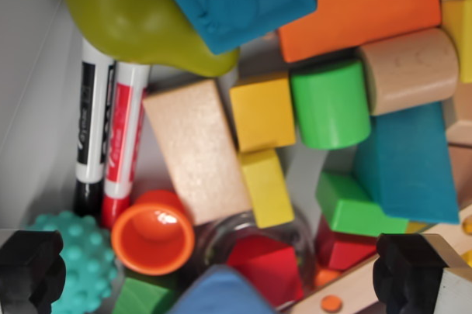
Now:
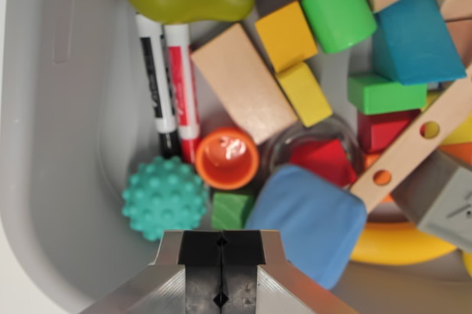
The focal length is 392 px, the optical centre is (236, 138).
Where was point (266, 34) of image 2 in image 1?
[240, 106]
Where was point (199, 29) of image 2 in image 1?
[162, 72]
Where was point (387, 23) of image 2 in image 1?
[383, 131]
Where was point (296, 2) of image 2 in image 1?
[285, 79]
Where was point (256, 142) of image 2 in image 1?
[196, 221]
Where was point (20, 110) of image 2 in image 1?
out of view
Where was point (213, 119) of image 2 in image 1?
[151, 180]
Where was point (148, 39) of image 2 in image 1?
[93, 66]
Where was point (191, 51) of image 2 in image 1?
[145, 95]
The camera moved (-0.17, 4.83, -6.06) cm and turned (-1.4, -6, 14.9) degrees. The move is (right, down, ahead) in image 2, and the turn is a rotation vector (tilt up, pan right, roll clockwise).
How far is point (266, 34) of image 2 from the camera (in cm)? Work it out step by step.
Same point in image 1: (240, 106)
Lens distortion: small
With the camera's turn undone = (240, 106) rotated by (1.4, 6, -14.9) degrees = (271, 91)
Disparity in y = 91 - 34 = 57 px
Pixels from centre = 91 - 138 = -47 px
Depth = (focal length * move down - pixels from centre * move ahead) / disparity = (392 * 4.83 - (-47) * (-6.06)) / 57 = (1893.36 - 284.82) / 57 = 1608.54 / 57 = 28.2 cm
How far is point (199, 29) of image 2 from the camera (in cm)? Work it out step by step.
Same point in image 1: (162, 72)
Lens distortion: small
With the camera's turn undone = (162, 72) rotated by (1.4, 6, -14.9) degrees = (188, 79)
Disparity in y = 79 - 29 = 50 px
Pixels from centre = 79 - 138 = -59 px
Depth = (focal length * move down - pixels from centre * move ahead) / disparity = (392 * 4.83 - (-59) * (-6.06)) / 50 = (1893.36 - 357.54) / 50 = 1535.82 / 50 = 30.7 cm
